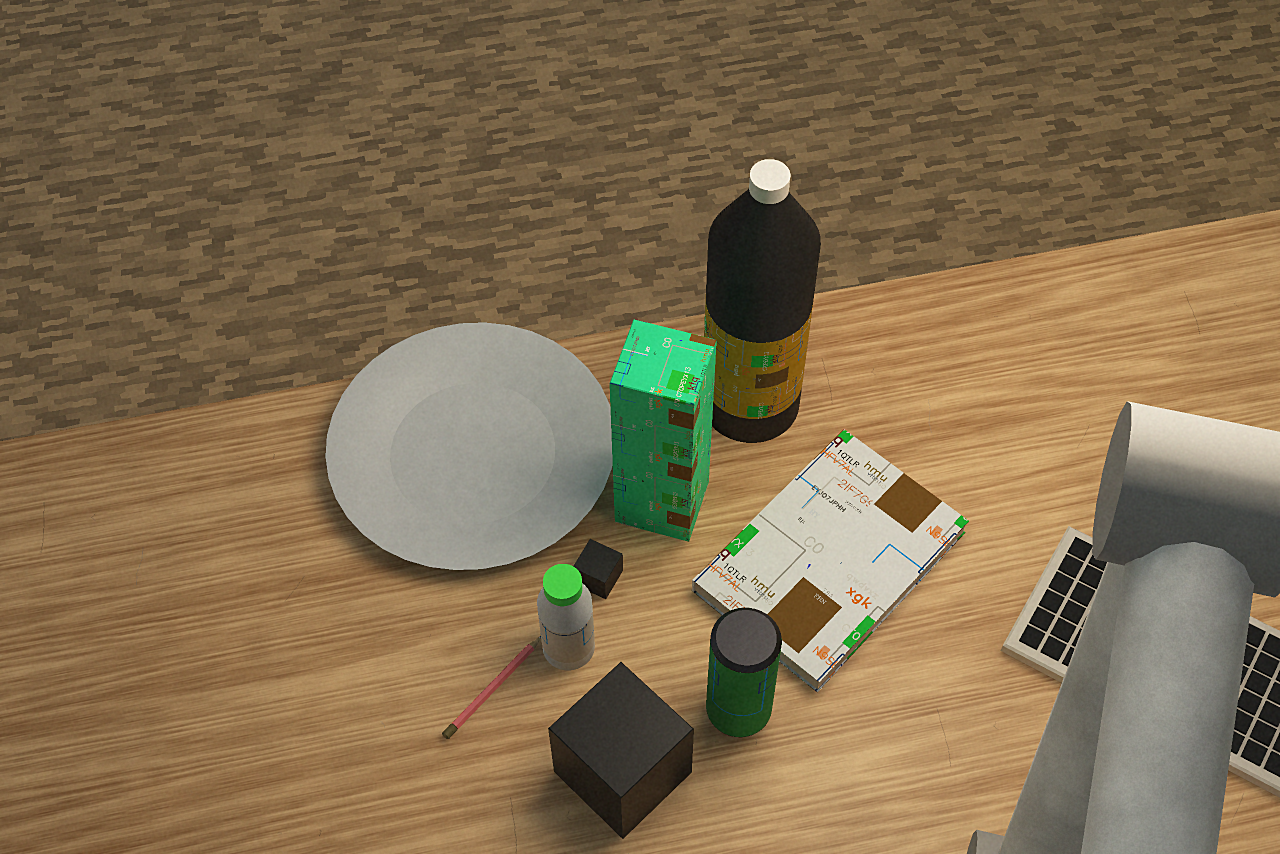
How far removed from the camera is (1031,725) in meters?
1.393

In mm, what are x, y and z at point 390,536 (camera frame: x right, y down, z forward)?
(-210, 92, 1467)

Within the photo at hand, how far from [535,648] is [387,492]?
0.640ft

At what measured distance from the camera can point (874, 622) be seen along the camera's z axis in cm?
141.9

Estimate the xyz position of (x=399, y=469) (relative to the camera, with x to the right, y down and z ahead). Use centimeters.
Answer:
(-21.0, 3.7, 151.8)

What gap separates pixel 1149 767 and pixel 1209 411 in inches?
30.42

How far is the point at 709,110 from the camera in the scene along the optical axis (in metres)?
2.627

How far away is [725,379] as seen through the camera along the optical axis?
57.63 inches

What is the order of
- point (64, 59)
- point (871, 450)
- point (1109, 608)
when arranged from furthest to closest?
point (64, 59) → point (871, 450) → point (1109, 608)

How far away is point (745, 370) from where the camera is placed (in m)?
1.439

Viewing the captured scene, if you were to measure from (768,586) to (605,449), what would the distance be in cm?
19.0

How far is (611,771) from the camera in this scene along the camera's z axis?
127.9cm

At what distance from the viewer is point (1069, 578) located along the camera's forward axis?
56.83 inches

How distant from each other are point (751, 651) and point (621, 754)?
0.402 ft

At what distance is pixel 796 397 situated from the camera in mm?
1510

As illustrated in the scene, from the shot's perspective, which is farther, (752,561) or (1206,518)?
(752,561)

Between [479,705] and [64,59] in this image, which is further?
[64,59]

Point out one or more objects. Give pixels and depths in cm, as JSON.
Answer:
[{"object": "box", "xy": [662, 428], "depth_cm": 134.0}, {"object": "can", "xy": [742, 671], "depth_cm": 127.8}]
